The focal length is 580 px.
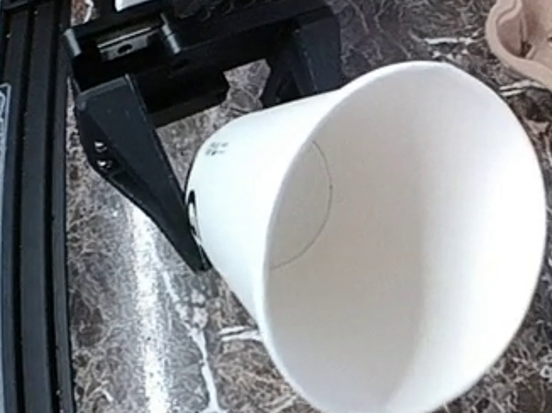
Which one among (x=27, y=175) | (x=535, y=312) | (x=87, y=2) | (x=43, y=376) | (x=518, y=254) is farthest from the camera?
(x=87, y=2)

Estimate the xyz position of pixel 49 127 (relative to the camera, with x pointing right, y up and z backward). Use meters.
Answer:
(-0.189, 0.068, -0.461)

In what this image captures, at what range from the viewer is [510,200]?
0.15 m

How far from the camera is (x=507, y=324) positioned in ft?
0.48

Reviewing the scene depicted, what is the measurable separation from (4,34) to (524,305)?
1.767ft

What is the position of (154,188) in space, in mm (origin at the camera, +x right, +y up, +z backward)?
(-43, 7, -205)

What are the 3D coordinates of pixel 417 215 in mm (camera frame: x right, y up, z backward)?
(42, -2, -169)

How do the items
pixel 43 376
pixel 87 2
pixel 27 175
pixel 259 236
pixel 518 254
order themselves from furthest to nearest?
pixel 87 2, pixel 27 175, pixel 43 376, pixel 518 254, pixel 259 236

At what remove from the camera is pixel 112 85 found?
19.7cm

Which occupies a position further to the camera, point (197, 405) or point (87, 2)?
point (87, 2)

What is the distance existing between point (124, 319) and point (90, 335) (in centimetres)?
2.8

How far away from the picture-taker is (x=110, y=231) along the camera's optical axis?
41.4 centimetres

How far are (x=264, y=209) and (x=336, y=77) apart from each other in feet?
0.38

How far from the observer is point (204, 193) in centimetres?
18.2

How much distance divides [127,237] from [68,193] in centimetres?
6.7

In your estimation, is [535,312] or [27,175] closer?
[535,312]

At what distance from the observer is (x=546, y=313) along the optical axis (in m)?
0.35

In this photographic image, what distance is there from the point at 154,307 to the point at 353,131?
0.26 m

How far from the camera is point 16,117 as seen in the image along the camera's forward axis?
0.47 m

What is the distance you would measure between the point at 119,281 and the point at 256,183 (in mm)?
286

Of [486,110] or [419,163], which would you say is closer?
[486,110]

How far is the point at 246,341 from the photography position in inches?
14.49

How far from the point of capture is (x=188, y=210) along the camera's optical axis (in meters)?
0.20
